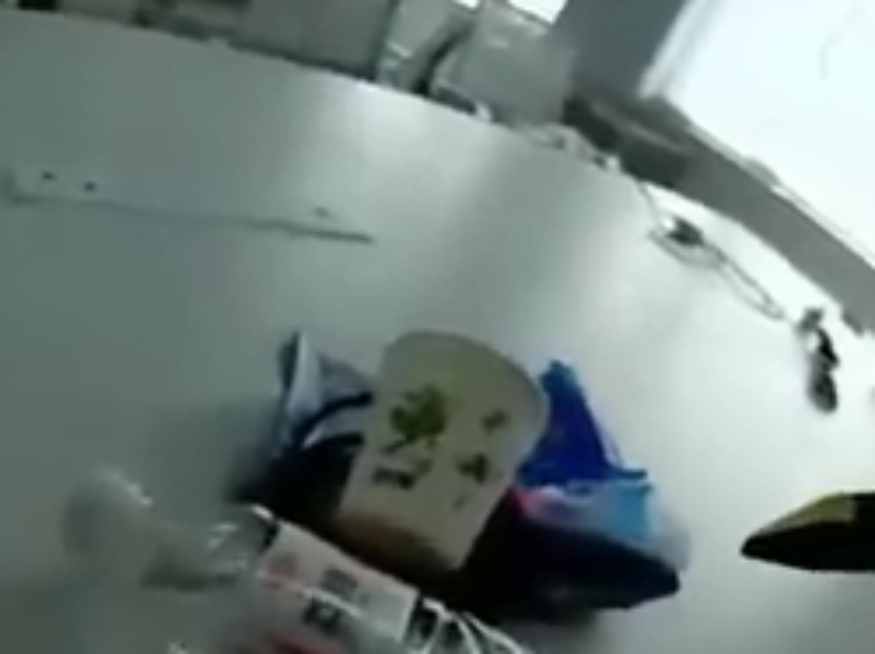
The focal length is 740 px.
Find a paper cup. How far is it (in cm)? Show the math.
Position in the image: (460, 410)
Edges: (365, 431), (512, 476)
Span in pixels = √((512 − 365)² + (476 − 431)²) = 154 px
True span ≈ 6.0 cm
Distance = focal length × true span ÷ span in pixels = 740 × 6.0 ÷ 154 = 28.8 cm
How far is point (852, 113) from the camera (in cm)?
205.1
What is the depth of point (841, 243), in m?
2.095
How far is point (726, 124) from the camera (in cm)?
244.6
